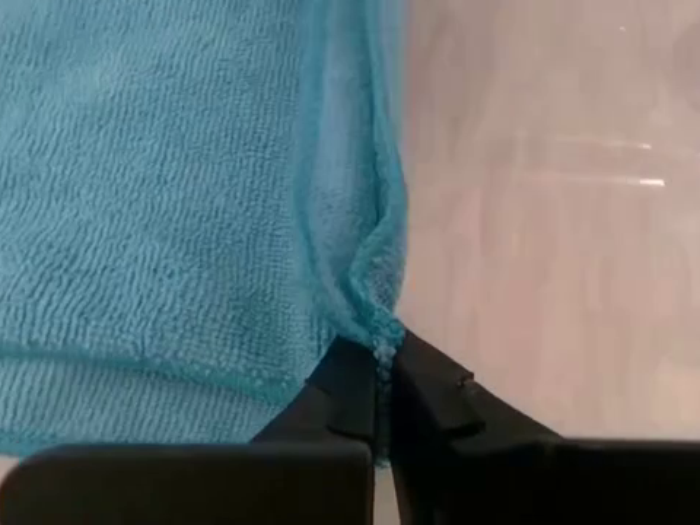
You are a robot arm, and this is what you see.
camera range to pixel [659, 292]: 15.0cm.
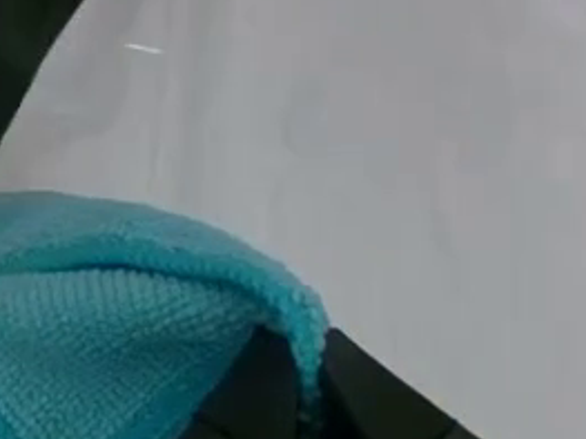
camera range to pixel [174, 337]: 10.4cm.
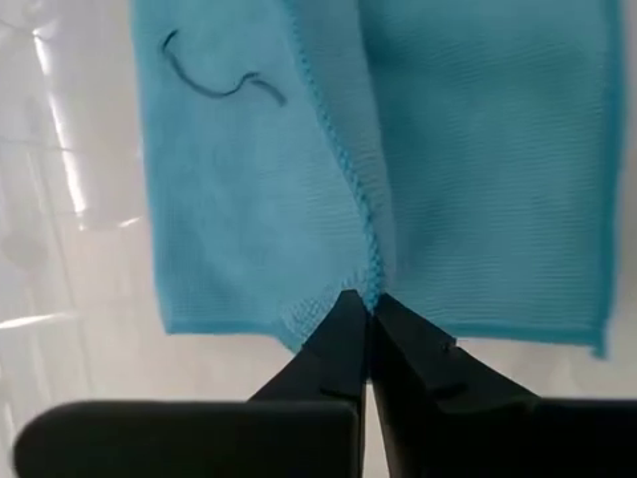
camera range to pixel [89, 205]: 26.5cm.
